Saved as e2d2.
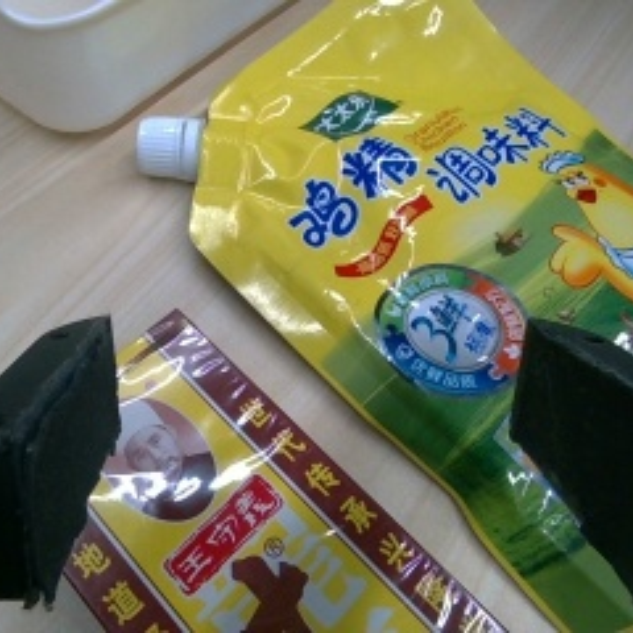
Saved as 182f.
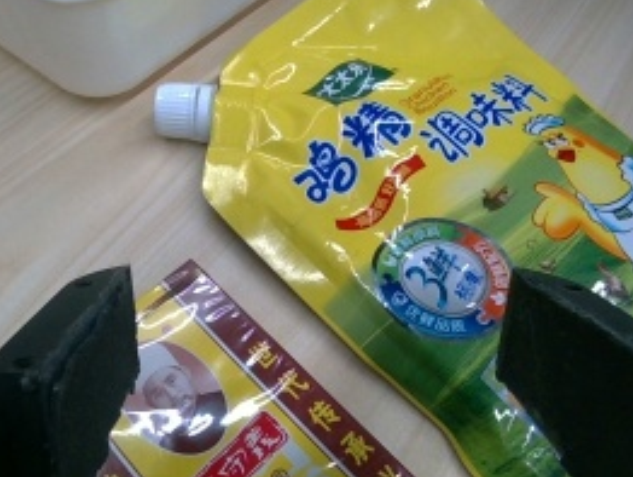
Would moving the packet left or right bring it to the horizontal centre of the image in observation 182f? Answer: Left
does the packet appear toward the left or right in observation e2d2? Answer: Right
